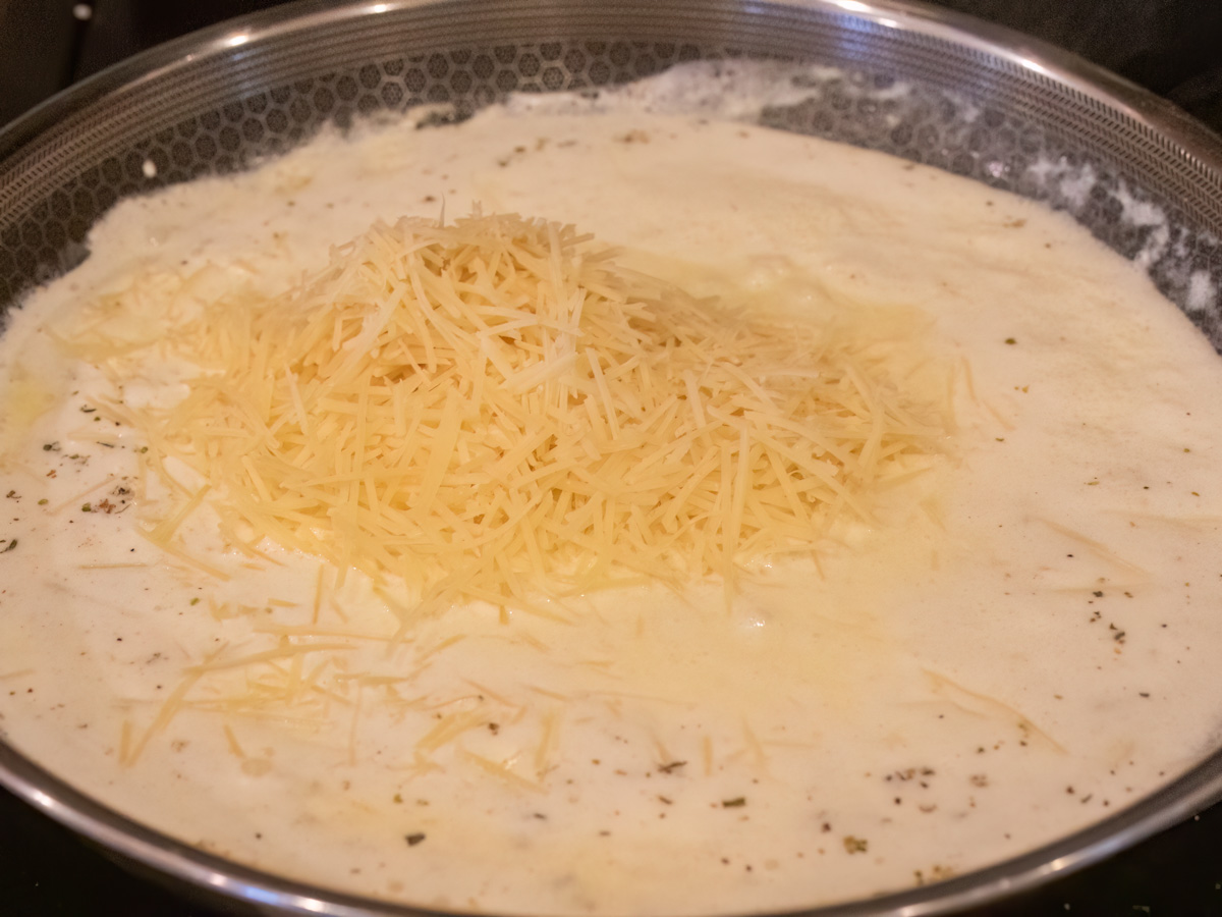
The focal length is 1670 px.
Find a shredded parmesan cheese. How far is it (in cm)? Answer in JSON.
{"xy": [517, 417], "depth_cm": 33.6}
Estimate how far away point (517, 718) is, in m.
0.309
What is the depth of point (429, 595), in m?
0.325
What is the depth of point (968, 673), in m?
0.317
